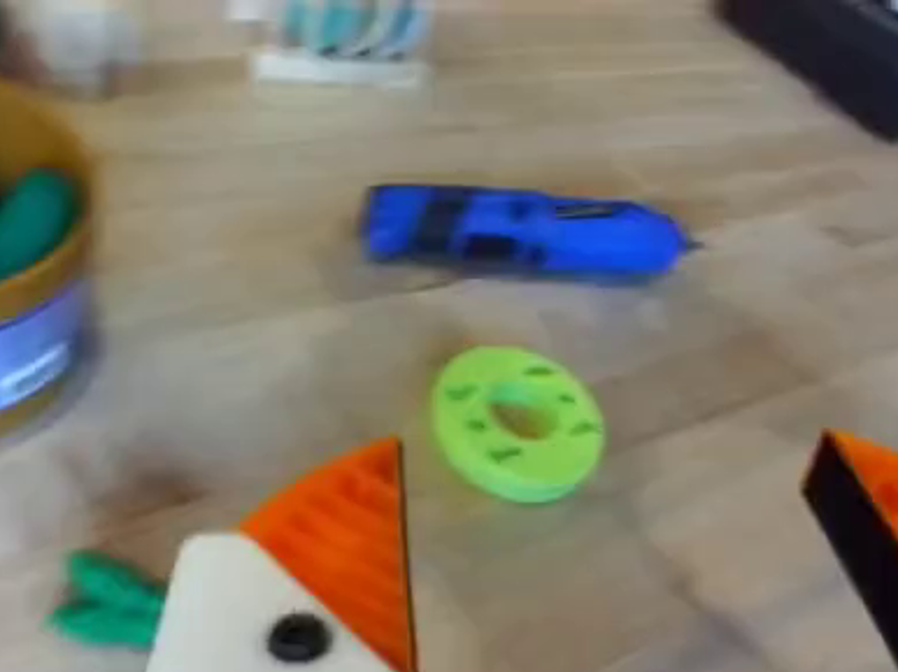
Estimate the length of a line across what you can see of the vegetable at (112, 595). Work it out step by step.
Actual span ~ 3.2 cm
Edge pixels: (96, 642), (125, 561)
Apparent span = sqrt((125 - 96)**2 + (642 - 561)**2) = 86 px
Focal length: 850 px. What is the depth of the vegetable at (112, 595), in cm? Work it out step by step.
Depth = focal length * actual span / apparent span = 850 * 3.2 / 86 = 31.6 cm
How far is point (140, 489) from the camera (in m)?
0.363
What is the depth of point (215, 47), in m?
0.599
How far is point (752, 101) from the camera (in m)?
0.803
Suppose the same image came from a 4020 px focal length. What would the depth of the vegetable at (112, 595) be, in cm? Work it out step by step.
Depth = focal length * actual span / apparent span = 4020 * 3.2 / 86 = 149.6 cm
